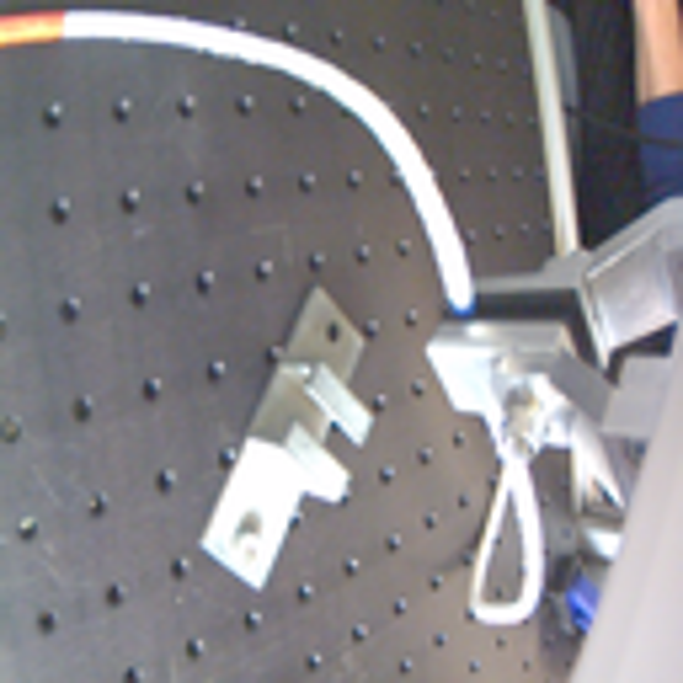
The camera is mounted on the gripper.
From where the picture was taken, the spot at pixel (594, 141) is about 81 cm away.
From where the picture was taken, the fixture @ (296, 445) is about 19 cm away.
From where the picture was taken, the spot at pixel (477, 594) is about 29 cm away.
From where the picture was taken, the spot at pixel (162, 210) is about 19 cm away.
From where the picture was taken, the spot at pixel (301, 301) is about 22 cm away.
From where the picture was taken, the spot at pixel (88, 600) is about 17 cm away.
